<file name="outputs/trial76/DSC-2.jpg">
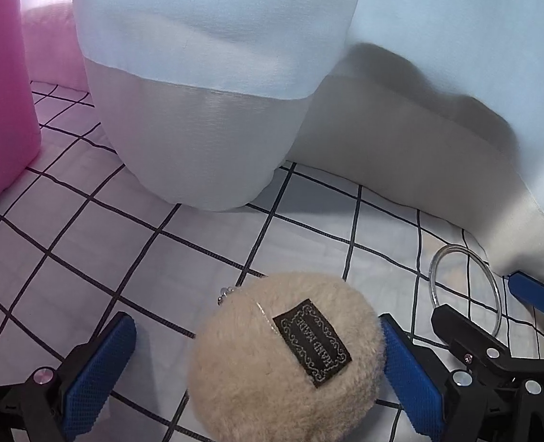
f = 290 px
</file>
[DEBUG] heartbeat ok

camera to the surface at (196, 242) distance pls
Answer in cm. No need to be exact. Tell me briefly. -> About 14 centimeters from the camera.
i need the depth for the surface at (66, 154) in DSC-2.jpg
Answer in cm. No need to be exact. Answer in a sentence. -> The camera is 16 centimeters from the surface at (66, 154) in DSC-2.jpg.
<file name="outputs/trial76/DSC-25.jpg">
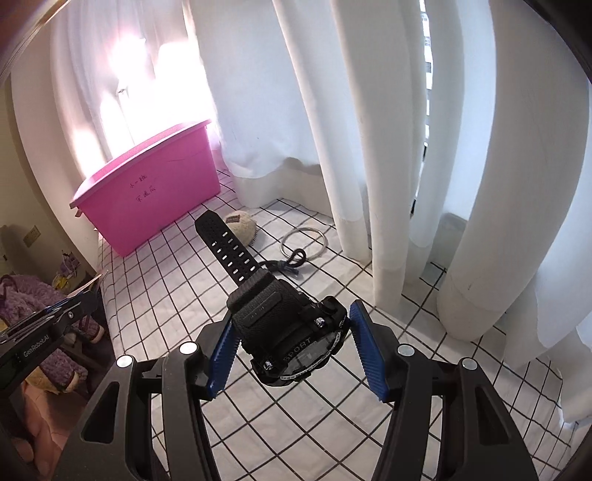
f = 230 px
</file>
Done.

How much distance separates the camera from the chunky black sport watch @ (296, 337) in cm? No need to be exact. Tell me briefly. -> Around 10 centimeters.
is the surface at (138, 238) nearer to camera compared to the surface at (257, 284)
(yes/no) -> no
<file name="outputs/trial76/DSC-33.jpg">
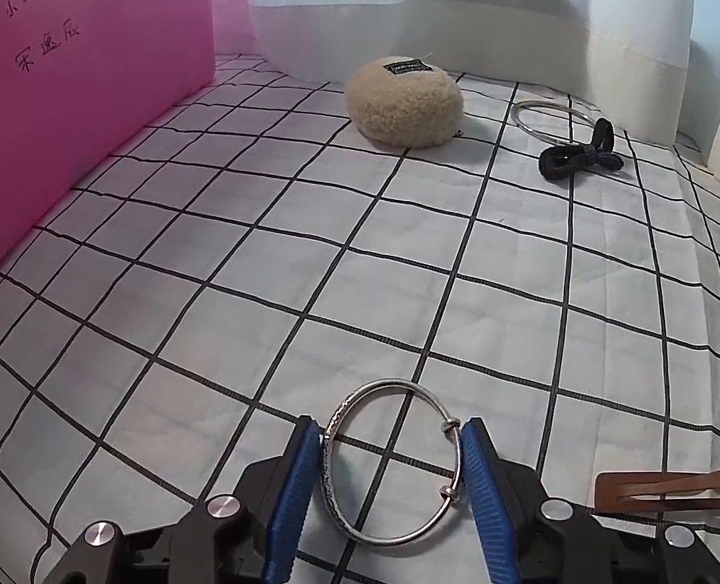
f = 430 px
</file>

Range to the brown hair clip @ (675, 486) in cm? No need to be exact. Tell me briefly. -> 10 centimeters or so.
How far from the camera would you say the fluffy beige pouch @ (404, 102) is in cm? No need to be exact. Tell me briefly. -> 21 centimeters.
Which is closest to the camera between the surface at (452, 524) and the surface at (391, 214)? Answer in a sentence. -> The surface at (452, 524) is closer to the camera.
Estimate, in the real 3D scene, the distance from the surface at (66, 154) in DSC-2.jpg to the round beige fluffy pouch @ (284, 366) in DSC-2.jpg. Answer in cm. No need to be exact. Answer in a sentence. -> The distance is about 18 centimeters.
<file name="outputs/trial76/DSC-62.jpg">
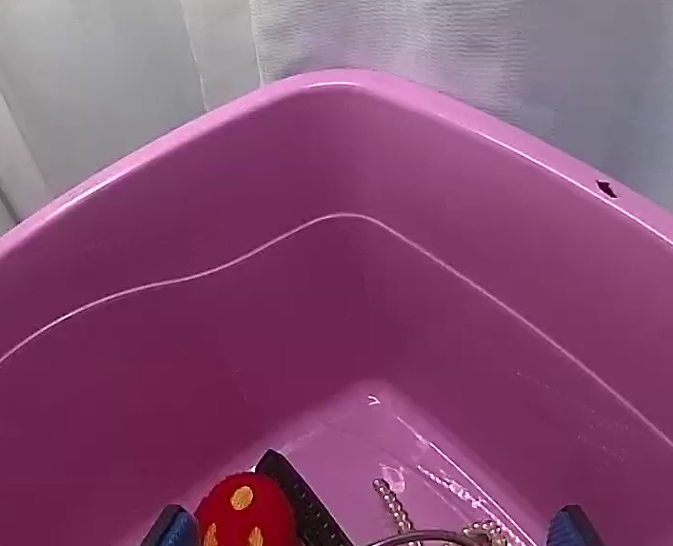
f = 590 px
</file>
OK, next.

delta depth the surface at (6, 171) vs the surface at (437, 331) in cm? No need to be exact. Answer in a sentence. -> The surface at (6, 171) sits 9 centimeters further back.
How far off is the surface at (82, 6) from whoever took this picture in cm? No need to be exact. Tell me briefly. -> Looks like 32 centimeters.
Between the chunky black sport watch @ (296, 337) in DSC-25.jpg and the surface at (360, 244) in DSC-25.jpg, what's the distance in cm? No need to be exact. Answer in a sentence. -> They're about 22 centimeters apart.
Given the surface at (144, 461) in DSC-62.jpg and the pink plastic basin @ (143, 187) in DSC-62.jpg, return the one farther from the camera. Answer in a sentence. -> It would be the surface at (144, 461) in DSC-62.jpg.
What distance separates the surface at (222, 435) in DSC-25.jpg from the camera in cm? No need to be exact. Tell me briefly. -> 17 centimeters, roughly.
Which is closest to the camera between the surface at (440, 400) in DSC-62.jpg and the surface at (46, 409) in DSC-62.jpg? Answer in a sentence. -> The surface at (46, 409) in DSC-62.jpg is nearer the lens.
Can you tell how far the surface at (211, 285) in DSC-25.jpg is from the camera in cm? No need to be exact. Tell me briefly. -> Roughly 33 centimeters from the viewpoint.
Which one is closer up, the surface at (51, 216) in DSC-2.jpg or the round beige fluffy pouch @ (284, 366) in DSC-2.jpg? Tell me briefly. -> the round beige fluffy pouch @ (284, 366) in DSC-2.jpg
